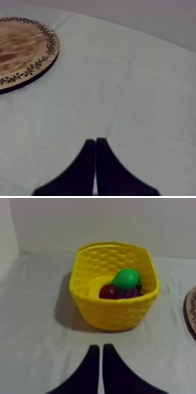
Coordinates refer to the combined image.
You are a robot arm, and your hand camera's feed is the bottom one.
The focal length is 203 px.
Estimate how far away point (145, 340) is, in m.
0.425
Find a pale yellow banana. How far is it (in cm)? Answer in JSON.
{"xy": [96, 286], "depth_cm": 55.0}
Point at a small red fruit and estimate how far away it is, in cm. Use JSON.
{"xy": [108, 291], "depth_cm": 48.4}
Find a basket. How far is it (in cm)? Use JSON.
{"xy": [114, 310], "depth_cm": 38.7}
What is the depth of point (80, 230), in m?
0.672
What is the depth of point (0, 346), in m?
0.422
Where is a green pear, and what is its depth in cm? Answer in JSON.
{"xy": [125, 279], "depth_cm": 49.7}
